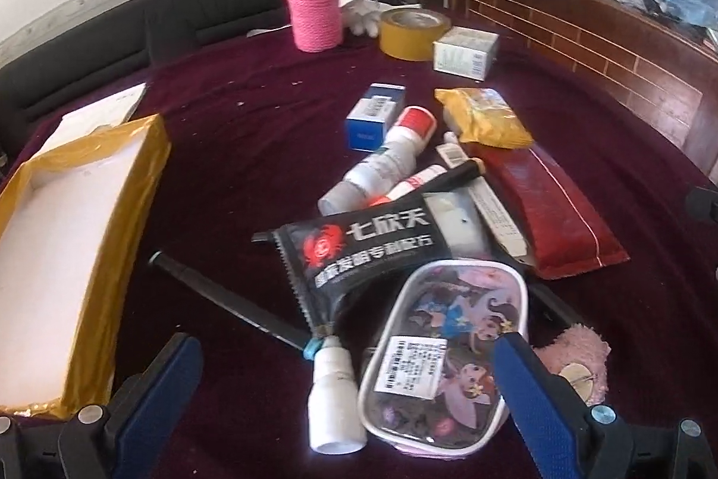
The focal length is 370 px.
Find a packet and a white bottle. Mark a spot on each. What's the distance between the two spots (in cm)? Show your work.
Packet: pixel (479, 113), depth: about 27.1 cm
White bottle: pixel (389, 165), depth: about 26.6 cm
Offset in the image plane: about 8.9 cm
Depth offset = 27.1 - 26.6 = 0.5 cm
Distance = sqrt(offset in the image plane^2 + depth offset^2) = sqrt(8.9^2 + 0.5^2) = 8.9 cm
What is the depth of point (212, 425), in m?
0.172
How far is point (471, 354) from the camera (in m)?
0.151
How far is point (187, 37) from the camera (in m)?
1.139
